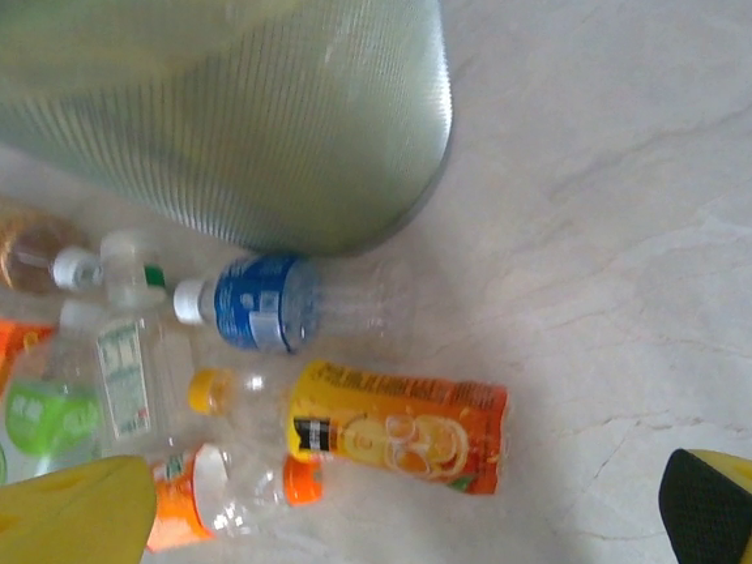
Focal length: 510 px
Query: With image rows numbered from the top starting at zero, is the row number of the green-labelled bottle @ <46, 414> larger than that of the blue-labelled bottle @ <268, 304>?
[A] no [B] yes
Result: B
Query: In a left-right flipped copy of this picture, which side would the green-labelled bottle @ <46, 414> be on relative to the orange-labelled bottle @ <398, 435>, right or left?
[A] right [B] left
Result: A
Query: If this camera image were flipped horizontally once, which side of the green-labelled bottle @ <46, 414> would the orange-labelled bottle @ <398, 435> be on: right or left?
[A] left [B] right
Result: A
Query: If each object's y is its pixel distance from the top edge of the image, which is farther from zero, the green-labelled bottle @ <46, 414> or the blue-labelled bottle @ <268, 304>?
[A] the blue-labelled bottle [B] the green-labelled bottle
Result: B
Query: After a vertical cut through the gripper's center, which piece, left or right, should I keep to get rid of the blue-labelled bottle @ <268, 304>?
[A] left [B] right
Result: B
